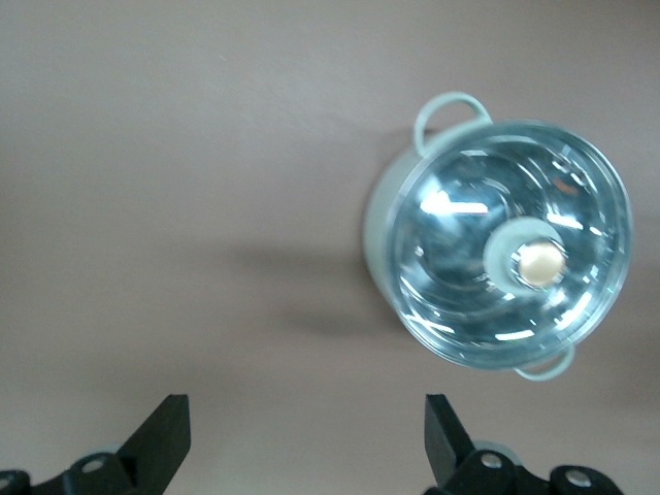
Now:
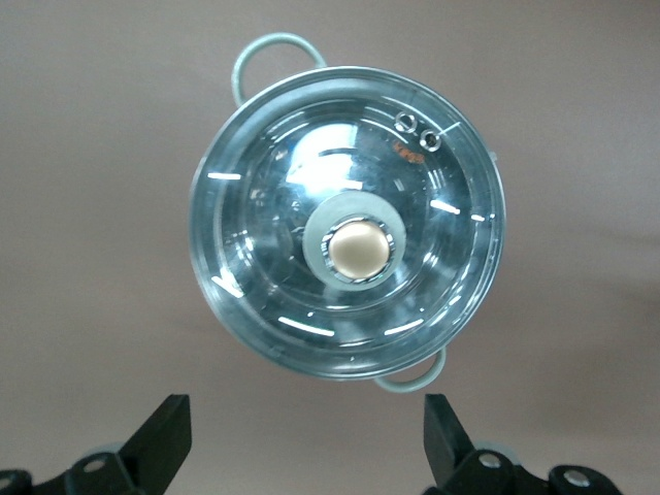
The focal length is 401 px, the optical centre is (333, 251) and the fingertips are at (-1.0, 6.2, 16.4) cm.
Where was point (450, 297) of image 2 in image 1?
[577, 300]
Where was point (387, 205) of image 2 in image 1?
[551, 228]
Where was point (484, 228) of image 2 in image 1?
[601, 240]
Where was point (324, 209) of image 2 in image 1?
[504, 231]
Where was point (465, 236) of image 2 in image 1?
[588, 247]
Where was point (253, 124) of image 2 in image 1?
[438, 163]
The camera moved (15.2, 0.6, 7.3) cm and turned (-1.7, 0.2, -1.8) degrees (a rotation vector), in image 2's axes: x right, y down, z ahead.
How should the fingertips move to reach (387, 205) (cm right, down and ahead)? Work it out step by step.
Same point in image 1: (551, 228)
Lens distortion: small
Without the rotation = (551, 228) rotated by (1.7, -0.2, 1.8) degrees = (550, 223)
Parallax in x = 550 - 387 = 163 px
Pixels from centre = 550 - 333 = 217 px
Depth = (focal length * move right - pixels from centre * move ahead) / parallax = (401 * 15.2 - 217 * 7.3) / 163 = (6095.2 - 1584.1) / 163 = 4511.1 / 163 = 27.7 cm
Right of the camera = (x - centre x) * depth / focal length = (387 - 333) * 27.7 / 401 = 3.7 cm
Down from the camera = (y - centre y) * depth / focal length = (205 - 251) * 27.7 / 401 = -3.2 cm
From the fingertips = (right, down, depth) - fingertips = (3.7, -3.2, 27.7) - (-1.0, 6.2, 16.4) = (4.7, -9.4, 11.3) cm
Between the fingers? no
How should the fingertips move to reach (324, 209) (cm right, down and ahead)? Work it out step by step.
Same point in image 1: (504, 231)
Lens distortion: small
Without the rotation = (504, 231) rotated by (1.7, -0.2, 1.8) degrees = (503, 224)
Parallax in x = 503 - 324 = 179 px
Pixels from centre = 503 - 333 = 170 px
Depth = (focal length * move right - pixels from centre * move ahead) / parallax = (401 * 15.2 - 170 * 7.3) / 179 = (6095.2 - 1241) / 179 = 4854.2 / 179 = 27.1 cm
Right of the camera = (x - centre x) * depth / focal length = (324 - 333) * 27.1 / 401 = -0.6 cm
Down from the camera = (y - centre y) * depth / focal length = (209 - 251) * 27.1 / 401 = -2.8 cm
From the fingertips = (right, down, depth) - fingertips = (-0.6, -2.8, 27.1) - (-1.0, 6.2, 16.4) = (0.4, -9.0, 10.7) cm
Between the fingers? no
